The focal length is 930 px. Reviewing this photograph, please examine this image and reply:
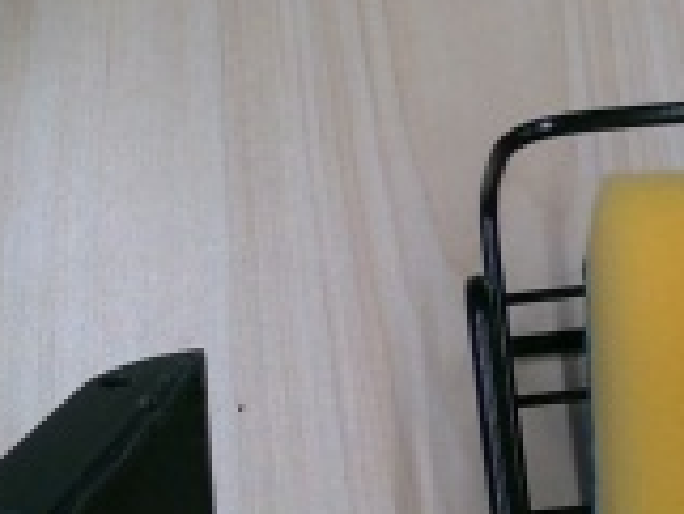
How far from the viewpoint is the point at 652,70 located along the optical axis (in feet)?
0.66

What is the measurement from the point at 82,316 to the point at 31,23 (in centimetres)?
7.3

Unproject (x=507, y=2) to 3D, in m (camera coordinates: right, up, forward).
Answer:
(0.038, 0.057, 0.211)

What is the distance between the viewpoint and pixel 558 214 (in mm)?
192

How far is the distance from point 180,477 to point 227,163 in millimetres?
128

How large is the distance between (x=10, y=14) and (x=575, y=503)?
16.7 centimetres

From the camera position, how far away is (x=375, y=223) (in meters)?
0.20

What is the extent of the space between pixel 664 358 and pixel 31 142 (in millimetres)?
153

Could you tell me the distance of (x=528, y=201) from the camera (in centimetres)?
19.4

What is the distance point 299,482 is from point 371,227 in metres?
0.06

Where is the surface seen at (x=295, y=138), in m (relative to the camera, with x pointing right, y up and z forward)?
(-0.009, 0.025, 0.207)

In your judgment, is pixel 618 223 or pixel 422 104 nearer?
pixel 618 223

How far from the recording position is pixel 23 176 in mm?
213

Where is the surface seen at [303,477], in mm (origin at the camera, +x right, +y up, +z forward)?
(-7, -44, 181)

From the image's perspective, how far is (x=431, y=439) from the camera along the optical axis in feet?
0.59

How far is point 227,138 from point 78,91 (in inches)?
1.43

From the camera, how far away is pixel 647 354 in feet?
0.38

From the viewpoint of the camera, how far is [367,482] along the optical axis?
0.18 m

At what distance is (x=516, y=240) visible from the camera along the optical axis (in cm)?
19.1
